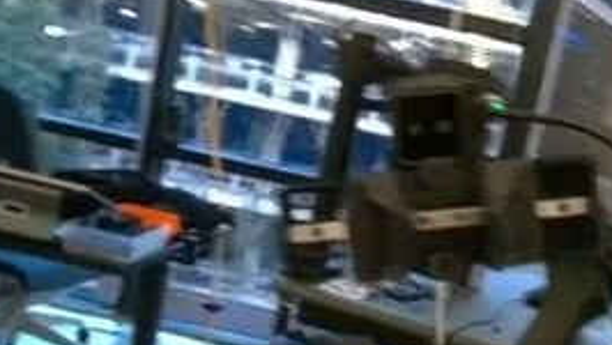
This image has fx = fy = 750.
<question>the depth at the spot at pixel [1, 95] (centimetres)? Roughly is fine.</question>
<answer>330 centimetres</answer>
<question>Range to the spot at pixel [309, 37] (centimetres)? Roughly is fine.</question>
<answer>351 centimetres</answer>
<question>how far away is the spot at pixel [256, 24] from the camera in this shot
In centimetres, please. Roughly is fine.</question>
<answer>356 centimetres</answer>
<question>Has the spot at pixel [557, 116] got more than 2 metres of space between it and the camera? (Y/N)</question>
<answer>N</answer>
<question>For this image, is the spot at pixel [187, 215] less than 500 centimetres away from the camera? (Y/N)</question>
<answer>Y</answer>
